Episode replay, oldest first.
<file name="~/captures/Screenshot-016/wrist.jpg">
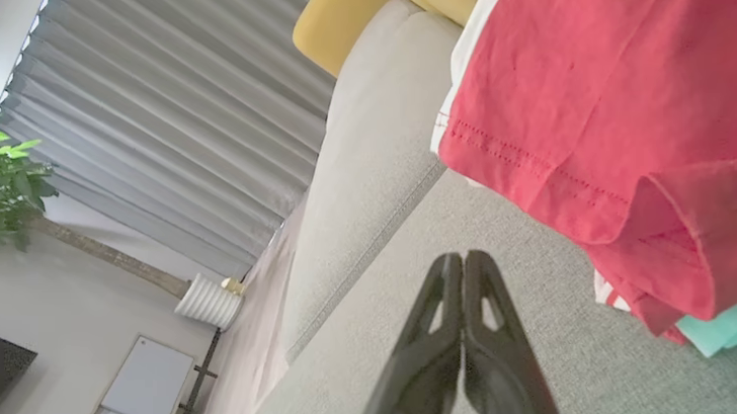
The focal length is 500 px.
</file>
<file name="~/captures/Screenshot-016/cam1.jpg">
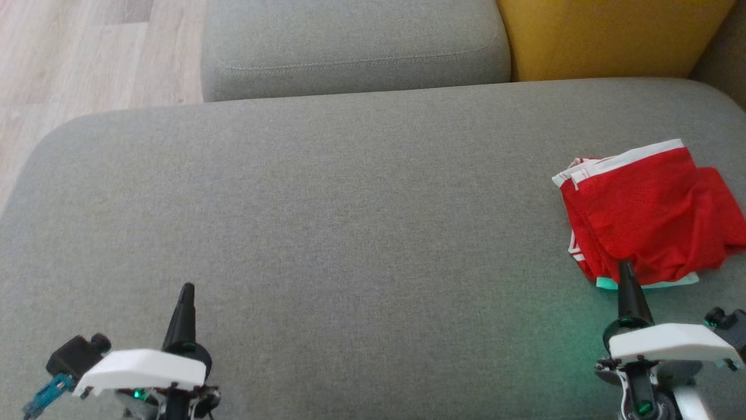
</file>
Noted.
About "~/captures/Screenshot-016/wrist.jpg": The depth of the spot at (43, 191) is 11 ft.
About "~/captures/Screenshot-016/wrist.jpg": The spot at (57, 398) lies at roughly 9 ft from the camera.
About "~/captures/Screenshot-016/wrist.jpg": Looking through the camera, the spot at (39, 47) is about 12 ft away.
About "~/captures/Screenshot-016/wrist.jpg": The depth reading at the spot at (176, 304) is 12 ft.
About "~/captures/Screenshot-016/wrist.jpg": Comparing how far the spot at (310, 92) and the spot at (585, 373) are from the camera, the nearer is the spot at (585, 373).
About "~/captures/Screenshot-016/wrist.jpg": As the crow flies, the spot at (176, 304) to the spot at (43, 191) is 4 ft.
